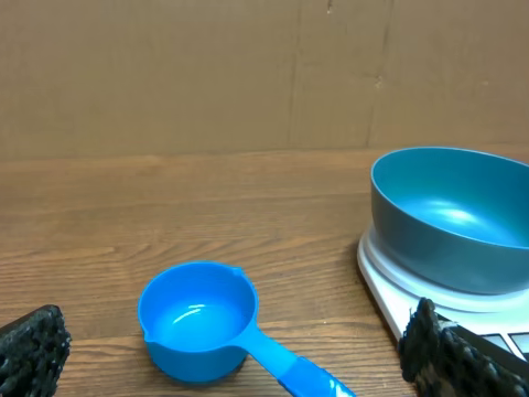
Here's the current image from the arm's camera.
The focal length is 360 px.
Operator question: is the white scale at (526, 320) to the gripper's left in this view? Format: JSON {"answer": false}
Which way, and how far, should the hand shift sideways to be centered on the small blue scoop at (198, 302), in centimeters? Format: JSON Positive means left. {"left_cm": 3.6}
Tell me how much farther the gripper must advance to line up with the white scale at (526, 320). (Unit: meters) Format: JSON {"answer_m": 0.140}
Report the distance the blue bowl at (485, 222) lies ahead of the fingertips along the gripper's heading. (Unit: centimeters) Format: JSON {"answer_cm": 24.2}
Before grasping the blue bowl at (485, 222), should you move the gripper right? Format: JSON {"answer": true}
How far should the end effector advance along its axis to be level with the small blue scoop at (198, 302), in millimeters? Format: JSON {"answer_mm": 159}
